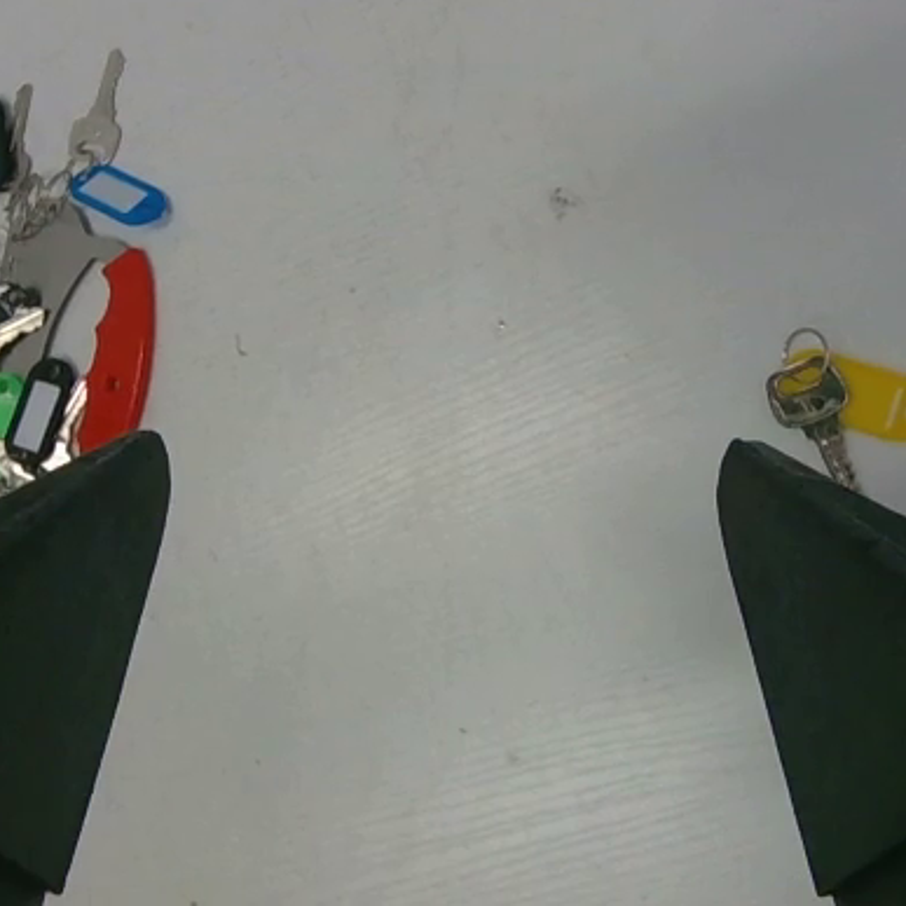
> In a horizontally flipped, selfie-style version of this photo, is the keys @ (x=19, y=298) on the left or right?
right
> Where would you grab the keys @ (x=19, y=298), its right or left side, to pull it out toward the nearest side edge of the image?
left
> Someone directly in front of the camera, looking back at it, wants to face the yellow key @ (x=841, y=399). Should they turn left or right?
left
